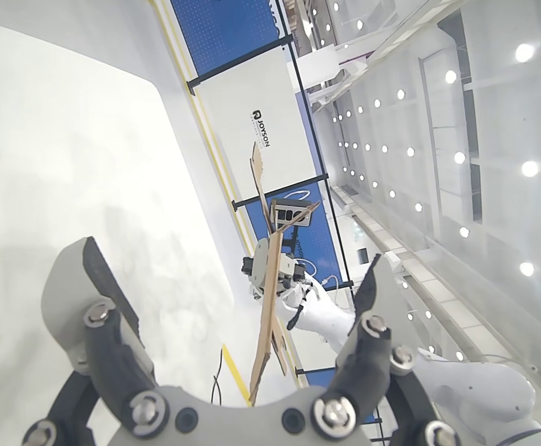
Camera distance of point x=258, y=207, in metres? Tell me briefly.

The camera sees point x=258, y=207 at a depth of 3.135 metres.

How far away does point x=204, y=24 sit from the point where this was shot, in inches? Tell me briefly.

The estimated depth of point x=204, y=24 from the camera is 101.1 inches.

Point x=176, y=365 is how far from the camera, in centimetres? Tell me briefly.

Seen from the camera, point x=176, y=365 lies at a depth of 36.5 centimetres.

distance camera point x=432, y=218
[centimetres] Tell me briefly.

From the lens, point x=432, y=218 is about 553.0 centimetres away.

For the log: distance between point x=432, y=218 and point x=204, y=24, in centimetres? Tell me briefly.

The distance of point x=432, y=218 from point x=204, y=24 is about 539.1 centimetres.

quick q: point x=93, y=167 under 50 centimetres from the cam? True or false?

true

